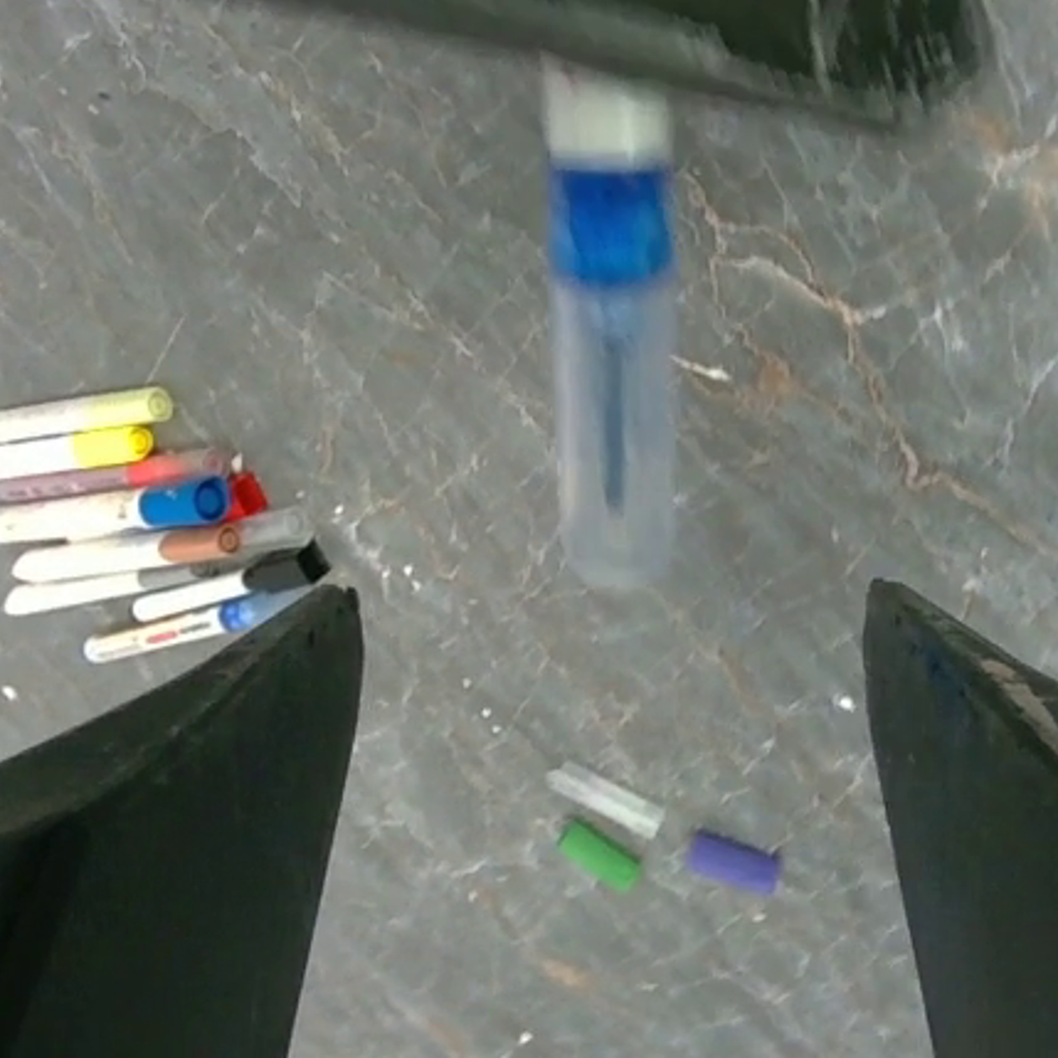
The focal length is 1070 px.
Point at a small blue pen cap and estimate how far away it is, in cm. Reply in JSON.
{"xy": [188, 504], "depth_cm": 35.4}
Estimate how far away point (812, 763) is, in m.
0.339
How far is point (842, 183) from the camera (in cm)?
25.6
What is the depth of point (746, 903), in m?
0.378
